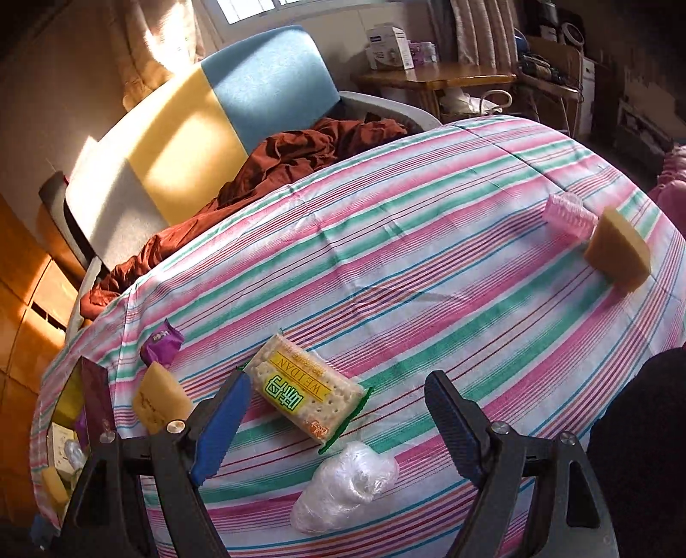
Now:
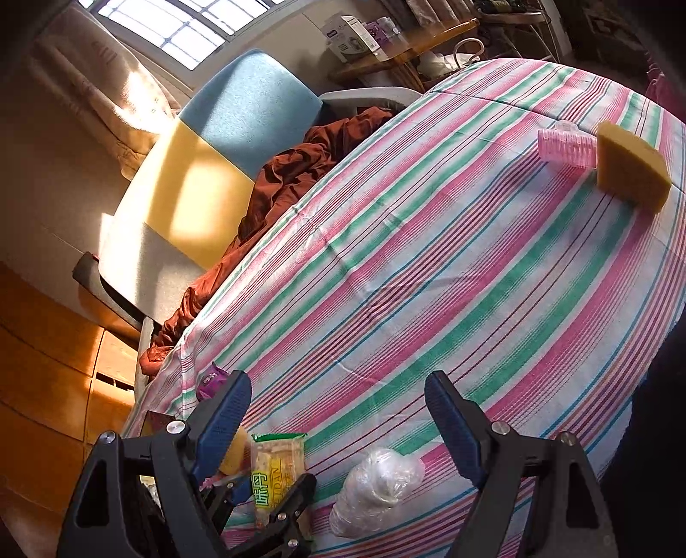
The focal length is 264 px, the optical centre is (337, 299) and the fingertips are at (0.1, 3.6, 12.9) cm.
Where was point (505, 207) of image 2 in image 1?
[502, 249]
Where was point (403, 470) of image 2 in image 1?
[386, 467]
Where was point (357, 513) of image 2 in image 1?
[330, 508]
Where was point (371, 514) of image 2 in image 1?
[342, 510]
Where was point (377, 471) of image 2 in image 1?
[358, 466]
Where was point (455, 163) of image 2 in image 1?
[464, 196]
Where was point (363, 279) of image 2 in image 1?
[353, 273]
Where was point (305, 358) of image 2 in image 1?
[275, 337]
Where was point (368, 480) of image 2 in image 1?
[347, 474]
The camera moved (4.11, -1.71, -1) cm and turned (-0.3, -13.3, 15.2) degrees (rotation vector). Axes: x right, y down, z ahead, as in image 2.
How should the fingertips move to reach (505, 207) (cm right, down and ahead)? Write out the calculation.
Same point in image 1: (502, 249)
Lens distortion: noticeable, but triangulation still works here
With the camera's turn undone = (502, 249) rotated by (0.3, 13.3, -15.2) degrees = (578, 179)
Disparity in x = 578 - 505 = 73 px
Pixels from centre = 578 - 337 = 241 px
Depth = (focal length × move right - pixels from centre × move ahead) / disparity = (264 × 4.11 - 241 × (-1)) / 73 = (1085.04 - (-241)) / 73 = 1326.04 / 73 = 18.2 cm
Right of the camera ≈ 14.4 cm
Down from the camera ≈ -7.8 cm
Offset = (right, down, depth) - fingertips = (14.4, -7.8, 18.2) - (0.1, 3.6, 12.9) = (14.3, -11.4, 5.3) cm
Between the fingers? no
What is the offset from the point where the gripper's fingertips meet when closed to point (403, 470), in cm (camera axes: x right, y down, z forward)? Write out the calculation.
Same point in image 1: (386, 467)
Lens distortion: noticeable, but triangulation still works here
With the camera's turn undone = (386, 467) rotated by (0.3, 13.3, -15.2) degrees = (500, 452)
Disparity in x = 500 - 403 = 97 px
Pixels from centre = 500 - 337 = 163 px
Depth = (focal length × move right - pixels from centre × move ahead) / disparity = (264 × 4.11 - 163 × (-1)) / 97 = (1085.04 - (-163)) / 97 = 1248.04 / 97 = 12.9 cm
Right of the camera ≈ 3.9 cm
Down from the camera ≈ 10.1 cm
Offset = (right, down, depth) - fingertips = (3.9, 10.1, 12.9) - (0.1, 3.6, 12.9) = (3.8, 6.5, 0.0) cm
Between the fingers? no
